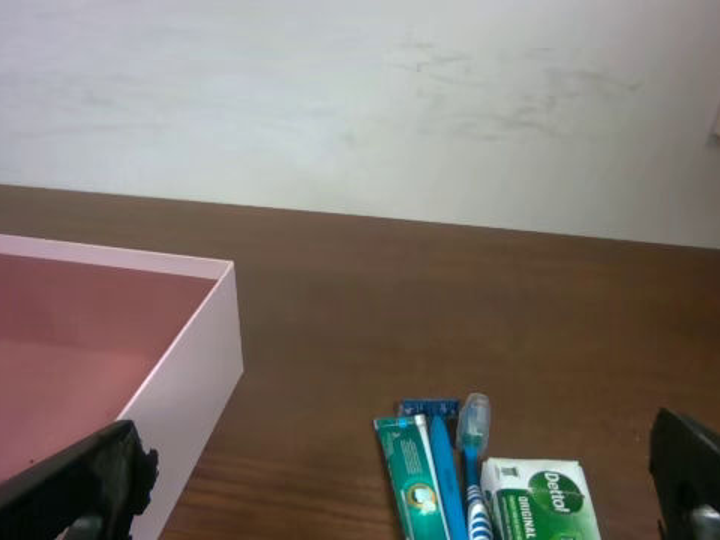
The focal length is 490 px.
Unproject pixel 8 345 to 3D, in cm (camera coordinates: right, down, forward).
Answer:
(-26.5, 5.7, 37.4)

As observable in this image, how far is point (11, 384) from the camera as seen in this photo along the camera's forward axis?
33.9 centimetres

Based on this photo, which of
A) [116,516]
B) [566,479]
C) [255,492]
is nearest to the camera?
[116,516]

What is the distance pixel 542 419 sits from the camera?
13.19 inches

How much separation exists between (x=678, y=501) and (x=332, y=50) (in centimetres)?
55.3

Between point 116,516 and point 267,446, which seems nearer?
point 116,516

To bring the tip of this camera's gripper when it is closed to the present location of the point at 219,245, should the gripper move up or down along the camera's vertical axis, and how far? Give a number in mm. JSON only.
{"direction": "up", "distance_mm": 62}

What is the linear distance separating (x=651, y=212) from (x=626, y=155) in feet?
0.288

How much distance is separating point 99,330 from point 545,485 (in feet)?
1.037

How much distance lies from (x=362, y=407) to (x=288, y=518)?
0.094m

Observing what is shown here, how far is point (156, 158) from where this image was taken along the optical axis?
2.065 ft

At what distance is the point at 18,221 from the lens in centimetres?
57.0

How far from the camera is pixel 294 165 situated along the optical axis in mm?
617

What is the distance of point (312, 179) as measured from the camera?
623 mm

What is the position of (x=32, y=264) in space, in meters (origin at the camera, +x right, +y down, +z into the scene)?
(-0.223, -0.004, 0.338)

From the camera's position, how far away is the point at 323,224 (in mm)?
610

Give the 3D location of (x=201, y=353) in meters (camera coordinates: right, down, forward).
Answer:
(-0.090, 0.047, 0.280)

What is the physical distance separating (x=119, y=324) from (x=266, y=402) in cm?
12.2

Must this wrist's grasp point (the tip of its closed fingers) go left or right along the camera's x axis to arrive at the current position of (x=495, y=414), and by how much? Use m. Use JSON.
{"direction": "right", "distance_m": 0.092}

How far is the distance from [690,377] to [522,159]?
12.13 inches

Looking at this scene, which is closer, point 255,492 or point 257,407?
point 255,492

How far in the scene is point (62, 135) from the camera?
0.627m

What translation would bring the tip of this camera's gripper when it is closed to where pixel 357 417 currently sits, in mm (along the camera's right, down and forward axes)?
(-4, 65, 235)

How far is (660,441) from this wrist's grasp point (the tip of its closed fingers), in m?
0.053

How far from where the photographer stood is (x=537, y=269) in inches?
21.12

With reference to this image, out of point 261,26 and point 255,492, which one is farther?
point 261,26

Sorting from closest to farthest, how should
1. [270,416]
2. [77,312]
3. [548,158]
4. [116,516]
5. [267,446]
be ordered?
[116,516]
[267,446]
[270,416]
[77,312]
[548,158]
